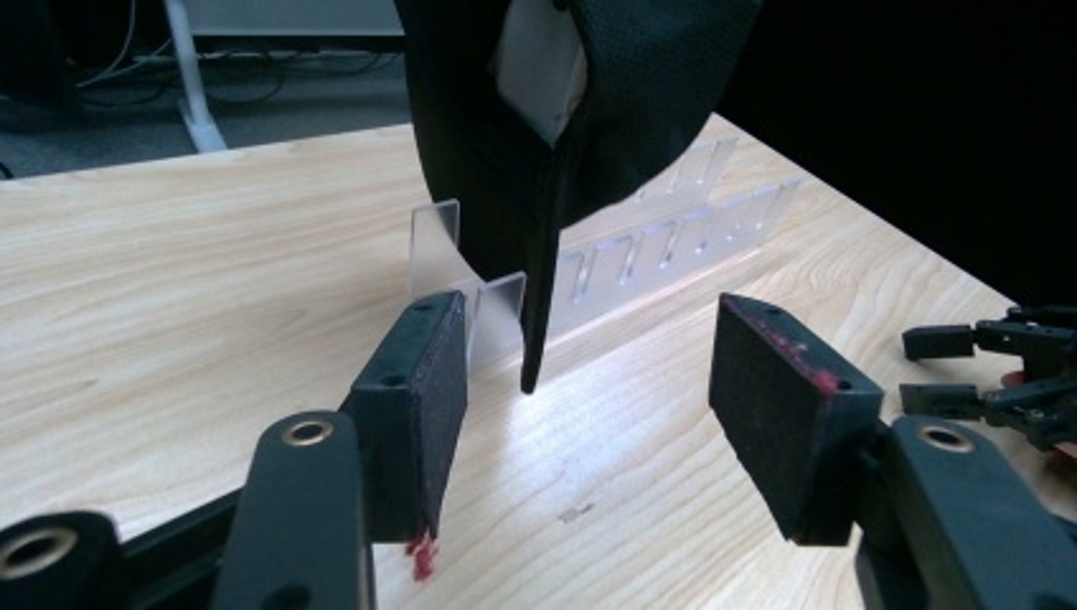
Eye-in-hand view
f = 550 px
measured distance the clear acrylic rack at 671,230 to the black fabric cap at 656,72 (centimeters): 21.3
